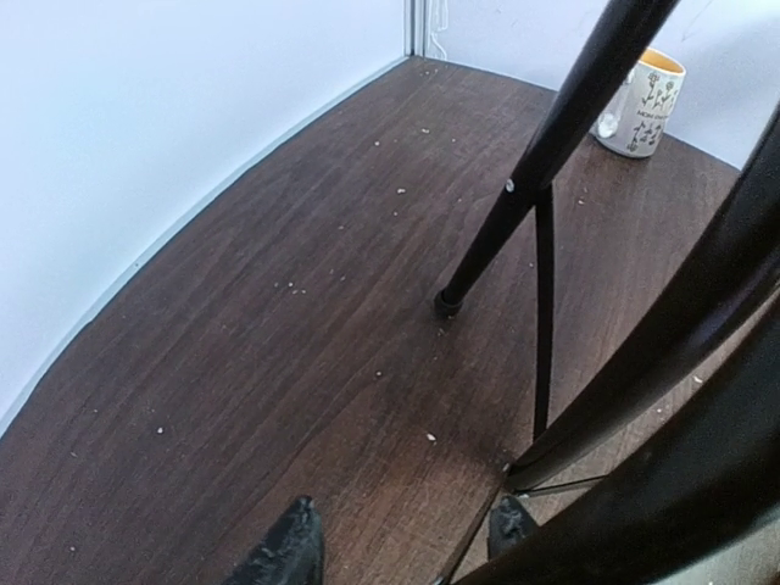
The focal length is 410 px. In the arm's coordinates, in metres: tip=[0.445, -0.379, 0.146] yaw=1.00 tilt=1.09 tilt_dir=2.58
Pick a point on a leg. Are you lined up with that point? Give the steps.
Leg: at (729, 273)
Where the gripper would land if lowered straight down: (409, 550)
Error right in the image ≈ 0.060 m
Error up in the image ≈ 0.025 m
Image right, in the arm's axes = (cos(yaw), sin(yaw)) = (cos(1.00), sin(1.00)) = (0.540, 0.841)
Image up, in the arm's axes = (-sin(yaw), cos(yaw)) = (-0.841, 0.540)
Move = error right × image right + error up × image up = 0.060 × (0.540, 0.841) + 0.025 × (-0.841, 0.540) = (0.011, 0.064) m
New position = tip + move = (0.445, -0.379) + (0.011, 0.064) = (0.456, -0.315) m
Distance to move = √(0.011² + 0.064²) = 0.065 m
Lined up (within 0.02 m)? 0.065 ≥ 0.02, so no
